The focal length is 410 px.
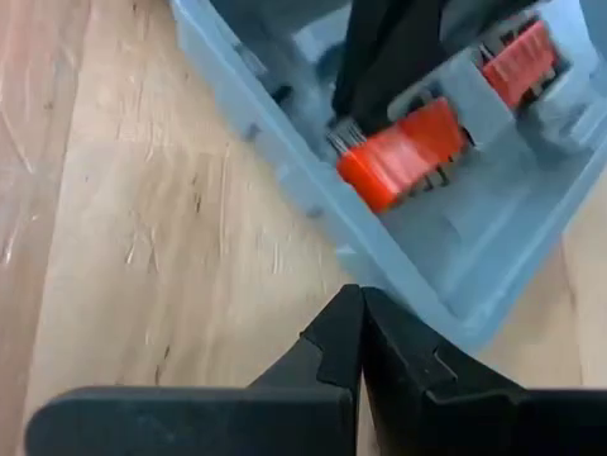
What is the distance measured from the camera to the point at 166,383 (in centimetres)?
9.7

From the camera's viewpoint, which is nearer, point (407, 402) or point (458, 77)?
point (407, 402)

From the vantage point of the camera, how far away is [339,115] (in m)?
0.121

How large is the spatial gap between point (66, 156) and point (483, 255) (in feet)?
0.409

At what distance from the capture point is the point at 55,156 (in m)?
0.099

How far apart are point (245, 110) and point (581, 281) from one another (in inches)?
5.87

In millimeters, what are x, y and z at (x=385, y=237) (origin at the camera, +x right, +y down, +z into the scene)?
(20, 2, 99)

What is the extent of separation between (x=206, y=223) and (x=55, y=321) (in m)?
0.040

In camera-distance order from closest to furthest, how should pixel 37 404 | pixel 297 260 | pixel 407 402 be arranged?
pixel 407 402
pixel 37 404
pixel 297 260

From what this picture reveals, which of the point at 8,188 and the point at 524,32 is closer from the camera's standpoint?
the point at 8,188

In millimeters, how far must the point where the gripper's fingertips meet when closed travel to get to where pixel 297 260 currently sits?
21

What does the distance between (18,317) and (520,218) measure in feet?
0.481

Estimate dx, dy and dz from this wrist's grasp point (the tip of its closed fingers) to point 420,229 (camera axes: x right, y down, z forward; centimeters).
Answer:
(2.3, -1.9, 2.1)

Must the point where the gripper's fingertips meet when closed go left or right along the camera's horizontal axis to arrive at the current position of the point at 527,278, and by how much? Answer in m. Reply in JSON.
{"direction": "right", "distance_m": 0.054}

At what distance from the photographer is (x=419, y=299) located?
100 millimetres

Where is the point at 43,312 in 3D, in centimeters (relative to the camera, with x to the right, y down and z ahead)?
(-5.6, 1.8, 9.0)

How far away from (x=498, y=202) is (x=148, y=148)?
117mm

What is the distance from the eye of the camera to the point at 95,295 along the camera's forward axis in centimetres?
9.5

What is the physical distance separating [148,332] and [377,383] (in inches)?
2.15

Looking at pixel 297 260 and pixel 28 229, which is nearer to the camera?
pixel 28 229

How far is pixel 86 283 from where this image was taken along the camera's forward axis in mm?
95

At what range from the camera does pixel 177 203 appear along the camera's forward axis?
0.108m

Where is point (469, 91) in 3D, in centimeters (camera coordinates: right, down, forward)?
(5.0, -4.1, 12.2)

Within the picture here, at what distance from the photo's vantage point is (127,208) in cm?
10.3

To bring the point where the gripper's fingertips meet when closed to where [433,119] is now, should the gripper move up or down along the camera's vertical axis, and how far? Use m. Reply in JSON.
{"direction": "up", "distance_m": 0.052}

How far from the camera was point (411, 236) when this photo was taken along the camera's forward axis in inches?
5.05

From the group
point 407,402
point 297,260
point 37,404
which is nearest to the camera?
point 407,402
